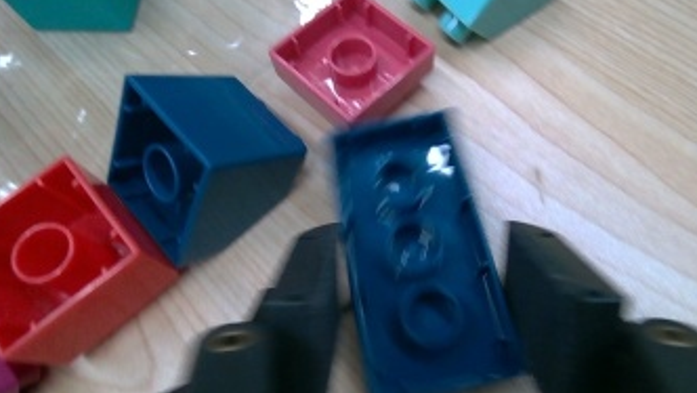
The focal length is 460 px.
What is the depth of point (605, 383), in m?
0.07
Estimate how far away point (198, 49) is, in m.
0.14
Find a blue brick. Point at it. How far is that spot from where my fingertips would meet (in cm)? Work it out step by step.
Where the fingertips would meet: at (419, 254), depth ≈ 11.2 cm
Blue brick: at (206, 150), depth ≈ 9.2 cm
Ahead = object depth − fingertip depth = 9.2 − 11.2 = -2.0 cm
Right of the fingertips ≈ -4.5 cm
Down from the fingertips ≈ -2.2 cm
Straight-line distance = √(ahead² + right² + down²) = √((-2.0)² + (-4.5)² + (-2.2)²) = 5.4 cm
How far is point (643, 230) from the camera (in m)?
0.12
